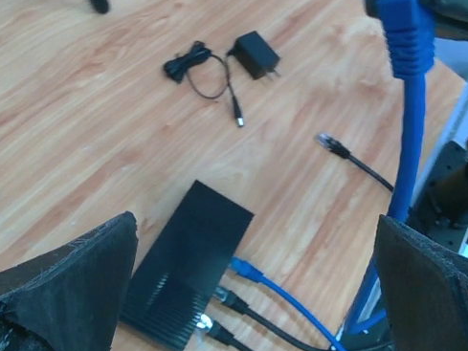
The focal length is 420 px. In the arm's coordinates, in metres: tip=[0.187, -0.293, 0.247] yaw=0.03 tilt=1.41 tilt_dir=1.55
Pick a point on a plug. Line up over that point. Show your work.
Plug: at (252, 50)
Going straight down, the gripper lands at: (172, 322)
Error right in the picture ≈ 0.059 m
Error up in the picture ≈ 0.309 m
Picture right, in the arm's axes = (cos(yaw), sin(yaw)) = (cos(0.03), sin(0.03)) = (1.000, 0.030)
Picture up, in the arm's axes = (-sin(yaw), cos(yaw)) = (-0.030, 1.000)
Move = error right · picture right + error up · picture up = 0.059 · (1.000, 0.030) + 0.309 · (-0.030, 1.000) = (0.050, 0.311) m
Target = tip + move = (0.187, -0.293) + (0.050, 0.311) = (0.237, 0.018) m
Length of the move = √(0.050² + 0.311²) = 0.315 m
Lined up already (within 0.02 m)? 0.315 ≥ 0.02, so no
